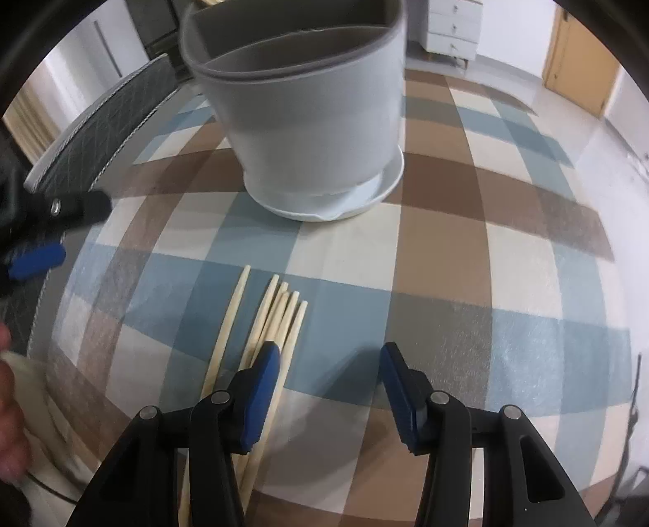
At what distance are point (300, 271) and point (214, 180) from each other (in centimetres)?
13.1

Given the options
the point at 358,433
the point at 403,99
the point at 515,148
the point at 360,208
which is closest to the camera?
the point at 358,433

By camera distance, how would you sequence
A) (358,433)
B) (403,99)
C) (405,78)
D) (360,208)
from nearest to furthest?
1. (358,433)
2. (360,208)
3. (403,99)
4. (405,78)

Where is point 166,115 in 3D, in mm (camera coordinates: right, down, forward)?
(-607, -581, 718)

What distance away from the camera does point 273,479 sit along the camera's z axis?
3.78 inches

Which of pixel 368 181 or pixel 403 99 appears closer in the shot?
pixel 368 181

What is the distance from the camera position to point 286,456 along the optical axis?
103 millimetres

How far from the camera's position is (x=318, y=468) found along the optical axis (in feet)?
0.322

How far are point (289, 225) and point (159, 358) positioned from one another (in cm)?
12.8

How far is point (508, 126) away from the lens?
0.215m

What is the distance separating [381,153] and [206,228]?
13.6cm

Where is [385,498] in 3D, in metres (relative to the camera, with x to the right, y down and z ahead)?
(0.031, 0.118, 0.085)

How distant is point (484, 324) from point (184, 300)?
0.190m

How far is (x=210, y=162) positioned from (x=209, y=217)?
0.265 feet

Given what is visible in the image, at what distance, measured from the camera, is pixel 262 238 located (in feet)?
0.552

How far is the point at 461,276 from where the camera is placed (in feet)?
0.453

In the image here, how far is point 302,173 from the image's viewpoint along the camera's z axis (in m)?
0.125

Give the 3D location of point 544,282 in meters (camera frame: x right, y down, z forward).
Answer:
(0.152, 0.009, 0.127)

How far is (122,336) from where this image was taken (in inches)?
5.77

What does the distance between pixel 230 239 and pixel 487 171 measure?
0.217 meters

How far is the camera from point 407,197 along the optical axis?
17.1 centimetres

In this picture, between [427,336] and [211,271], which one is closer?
[427,336]

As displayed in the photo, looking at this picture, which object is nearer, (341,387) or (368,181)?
(341,387)
